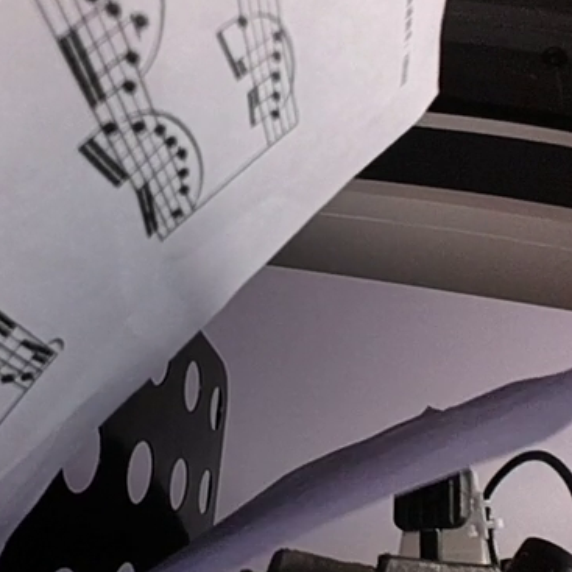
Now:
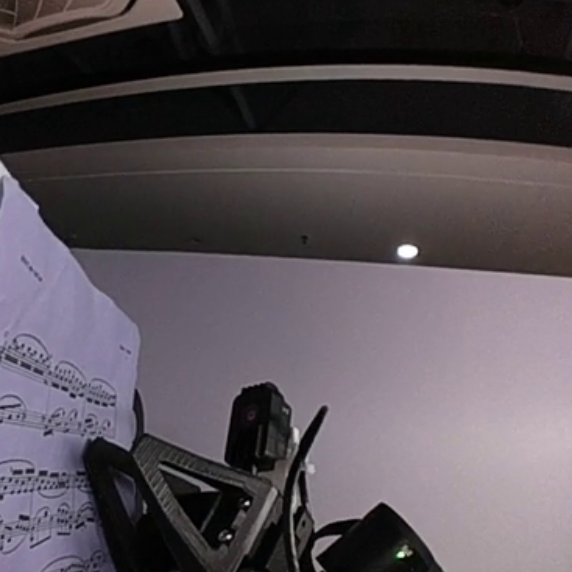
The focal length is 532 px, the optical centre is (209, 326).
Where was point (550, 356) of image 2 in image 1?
out of view
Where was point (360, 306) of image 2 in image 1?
[415, 334]
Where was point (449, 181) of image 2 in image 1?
[476, 238]
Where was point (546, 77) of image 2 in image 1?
out of view
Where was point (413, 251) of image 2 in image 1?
hidden
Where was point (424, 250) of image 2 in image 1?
hidden
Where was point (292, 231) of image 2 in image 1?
hidden
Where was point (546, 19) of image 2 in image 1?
out of view
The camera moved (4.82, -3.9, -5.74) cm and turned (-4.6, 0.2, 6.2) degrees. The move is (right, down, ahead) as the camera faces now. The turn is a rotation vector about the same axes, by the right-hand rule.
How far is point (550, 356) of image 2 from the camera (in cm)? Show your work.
In image 1: out of view, so can't triangulate
Depth ≈ 55.7 cm
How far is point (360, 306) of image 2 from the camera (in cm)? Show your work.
In image 1: (415, 334)
Lens distortion: too large to triangulate
Depth ≈ 65.8 cm
